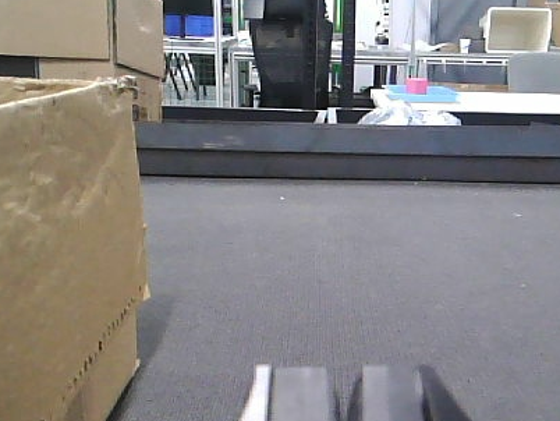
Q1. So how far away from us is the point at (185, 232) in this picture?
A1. About 79.1 centimeters

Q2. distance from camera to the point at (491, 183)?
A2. About 99.5 centimeters

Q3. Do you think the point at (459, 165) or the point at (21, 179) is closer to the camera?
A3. The point at (21, 179)

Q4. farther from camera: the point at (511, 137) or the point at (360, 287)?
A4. The point at (511, 137)

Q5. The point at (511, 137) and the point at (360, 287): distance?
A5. About 52.3 centimeters

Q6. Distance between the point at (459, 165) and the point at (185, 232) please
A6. About 45.0 centimeters

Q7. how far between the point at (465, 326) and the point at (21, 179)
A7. About 38.9 centimeters

